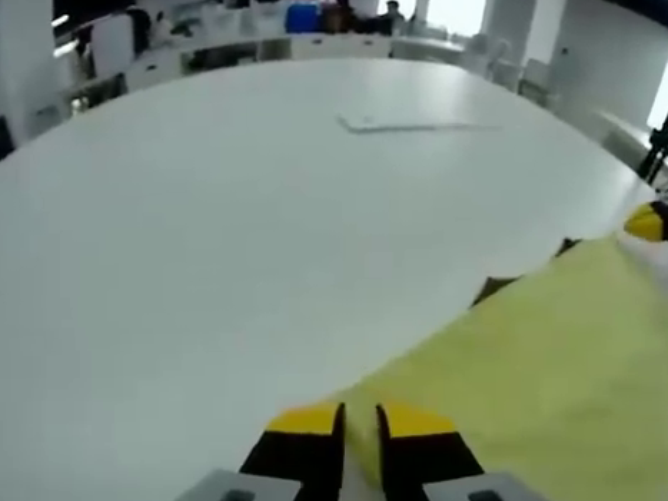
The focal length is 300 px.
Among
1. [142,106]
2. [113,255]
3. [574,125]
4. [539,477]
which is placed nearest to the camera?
[539,477]

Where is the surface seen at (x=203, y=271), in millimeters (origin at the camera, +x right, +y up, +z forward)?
(-88, -13, 192)

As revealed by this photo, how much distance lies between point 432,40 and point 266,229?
332.7cm

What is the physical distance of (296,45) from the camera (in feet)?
5.894

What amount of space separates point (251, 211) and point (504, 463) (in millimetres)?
241

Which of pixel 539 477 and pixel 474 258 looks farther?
pixel 474 258

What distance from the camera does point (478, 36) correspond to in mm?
1794

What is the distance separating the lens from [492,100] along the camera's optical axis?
0.613 meters

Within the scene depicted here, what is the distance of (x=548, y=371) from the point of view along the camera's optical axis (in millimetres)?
136

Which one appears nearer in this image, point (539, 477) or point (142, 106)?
point (539, 477)

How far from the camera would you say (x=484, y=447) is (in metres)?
0.107

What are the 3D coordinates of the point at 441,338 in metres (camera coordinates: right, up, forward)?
(0.059, -0.048, 0.156)

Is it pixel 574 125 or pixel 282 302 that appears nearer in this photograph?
pixel 282 302

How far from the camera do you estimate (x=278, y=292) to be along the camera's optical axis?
0.595 feet

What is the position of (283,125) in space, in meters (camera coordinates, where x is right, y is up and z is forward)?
(-0.068, 0.165, 0.375)

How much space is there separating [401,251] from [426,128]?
26.9 cm

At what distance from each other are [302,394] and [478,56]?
103.21 inches

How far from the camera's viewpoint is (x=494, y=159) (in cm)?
34.5

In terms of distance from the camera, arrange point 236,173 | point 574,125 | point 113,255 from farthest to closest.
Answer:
point 574,125 → point 236,173 → point 113,255

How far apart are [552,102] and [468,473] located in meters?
3.682

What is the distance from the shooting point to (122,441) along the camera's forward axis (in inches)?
4.18

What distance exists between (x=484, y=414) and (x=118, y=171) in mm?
430

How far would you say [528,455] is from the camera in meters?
0.102
